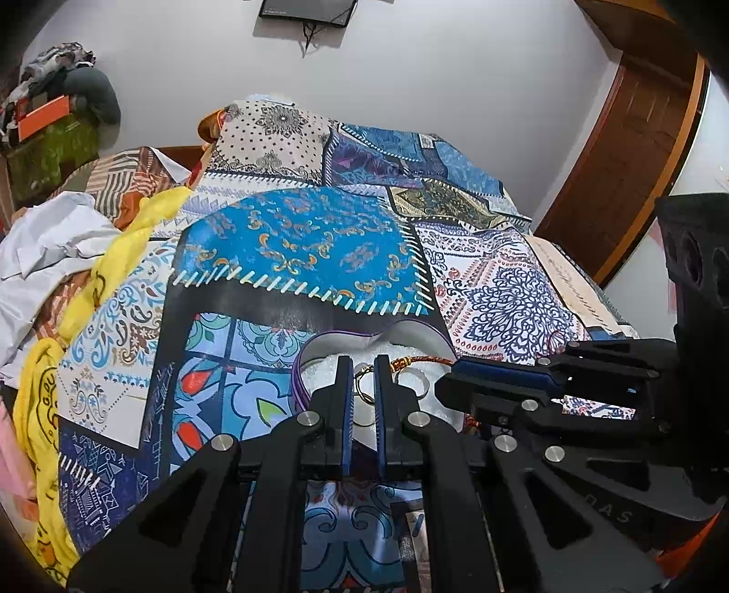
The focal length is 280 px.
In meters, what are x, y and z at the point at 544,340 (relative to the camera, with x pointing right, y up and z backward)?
(0.145, -0.037, -0.192)

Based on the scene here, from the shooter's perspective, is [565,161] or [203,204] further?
[565,161]

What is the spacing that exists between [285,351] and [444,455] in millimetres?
128

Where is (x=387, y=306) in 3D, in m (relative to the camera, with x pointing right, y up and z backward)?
(0.018, -0.010, -0.227)

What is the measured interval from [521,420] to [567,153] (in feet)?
7.836

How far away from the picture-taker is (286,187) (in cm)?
44.2

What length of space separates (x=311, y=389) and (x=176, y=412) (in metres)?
0.082

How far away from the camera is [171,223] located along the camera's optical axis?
0.286 m

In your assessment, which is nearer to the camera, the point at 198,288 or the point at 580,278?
the point at 198,288

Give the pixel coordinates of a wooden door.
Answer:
(638, 151)

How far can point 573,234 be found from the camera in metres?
1.599

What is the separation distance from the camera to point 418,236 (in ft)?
0.989

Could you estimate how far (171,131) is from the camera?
38.49 inches

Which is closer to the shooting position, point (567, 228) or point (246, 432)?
point (246, 432)

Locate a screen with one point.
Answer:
(305, 12)

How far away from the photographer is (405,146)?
721 millimetres

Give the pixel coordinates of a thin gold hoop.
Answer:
(360, 387)

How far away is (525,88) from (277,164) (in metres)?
1.692

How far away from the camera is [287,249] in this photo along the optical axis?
0.219 m

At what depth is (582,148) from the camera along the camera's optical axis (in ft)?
4.748
